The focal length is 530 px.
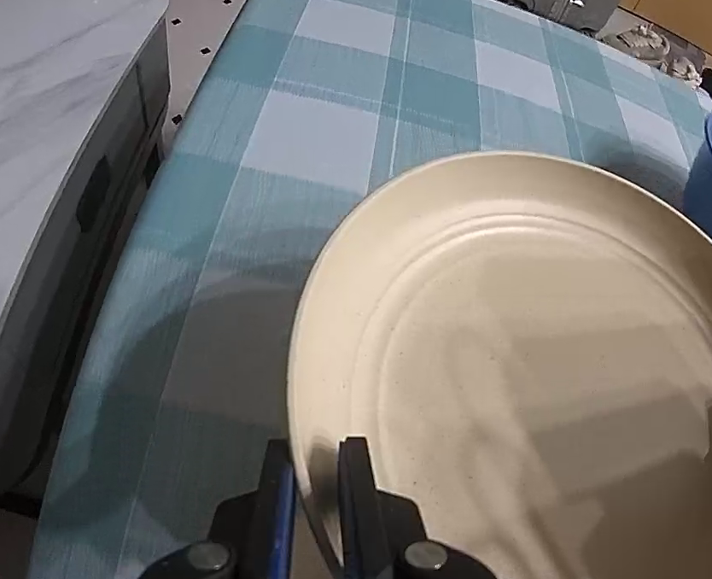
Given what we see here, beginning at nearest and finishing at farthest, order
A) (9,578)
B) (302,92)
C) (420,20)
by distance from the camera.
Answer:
(302,92) < (420,20) < (9,578)

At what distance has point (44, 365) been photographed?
0.391 metres

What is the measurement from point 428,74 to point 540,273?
0.845 ft

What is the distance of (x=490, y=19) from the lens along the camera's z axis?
456 mm

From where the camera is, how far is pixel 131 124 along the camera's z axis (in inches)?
20.05

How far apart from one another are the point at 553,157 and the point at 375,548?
0.526 feet

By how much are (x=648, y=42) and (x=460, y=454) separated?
1.749 metres

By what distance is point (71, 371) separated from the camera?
45.7cm

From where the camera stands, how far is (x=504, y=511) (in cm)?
13.8

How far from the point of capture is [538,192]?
0.189 m

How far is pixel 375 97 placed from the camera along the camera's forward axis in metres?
0.354

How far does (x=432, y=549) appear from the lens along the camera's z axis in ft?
0.249

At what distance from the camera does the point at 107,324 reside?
0.231 meters

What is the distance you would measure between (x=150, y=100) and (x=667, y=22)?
2.165 metres

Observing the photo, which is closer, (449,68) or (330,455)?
(330,455)

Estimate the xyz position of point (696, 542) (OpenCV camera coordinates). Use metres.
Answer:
(0.120, 0.084, 0.138)

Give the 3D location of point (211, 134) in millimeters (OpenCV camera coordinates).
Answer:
(-88, -96, 305)

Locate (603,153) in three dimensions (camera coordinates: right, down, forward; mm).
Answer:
(203, -113, 387)

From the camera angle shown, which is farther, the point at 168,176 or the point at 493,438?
the point at 168,176

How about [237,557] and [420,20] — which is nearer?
[237,557]

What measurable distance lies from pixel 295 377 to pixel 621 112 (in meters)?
0.449

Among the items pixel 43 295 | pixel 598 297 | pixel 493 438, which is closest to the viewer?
pixel 493 438

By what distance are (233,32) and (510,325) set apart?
32.5 centimetres
